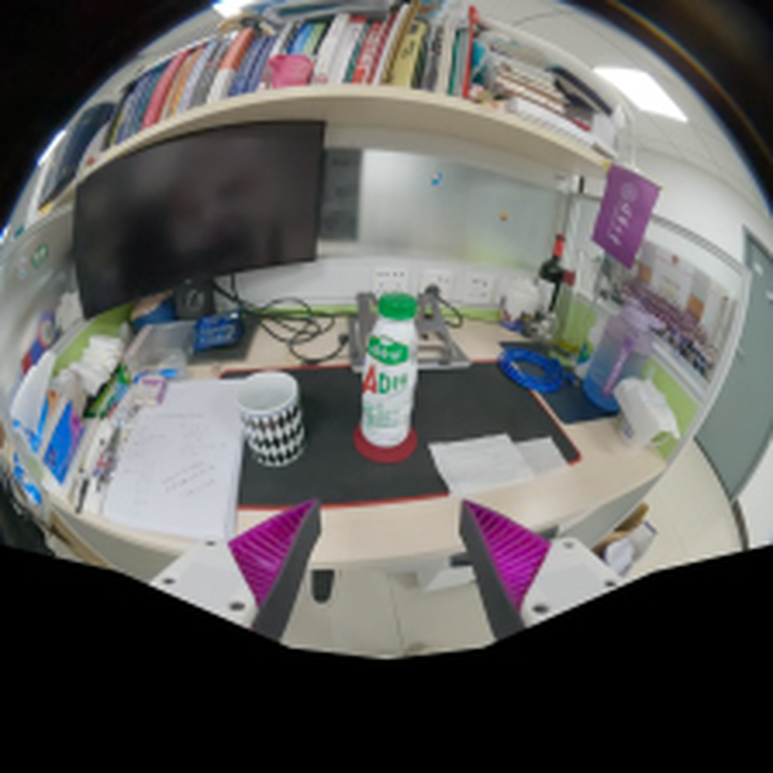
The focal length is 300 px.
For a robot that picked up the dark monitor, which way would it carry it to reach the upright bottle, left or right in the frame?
Right
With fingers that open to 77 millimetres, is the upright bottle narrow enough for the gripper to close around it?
Yes
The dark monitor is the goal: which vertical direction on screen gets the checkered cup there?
Up
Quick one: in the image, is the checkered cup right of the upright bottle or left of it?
Left
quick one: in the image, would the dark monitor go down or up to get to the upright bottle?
Down
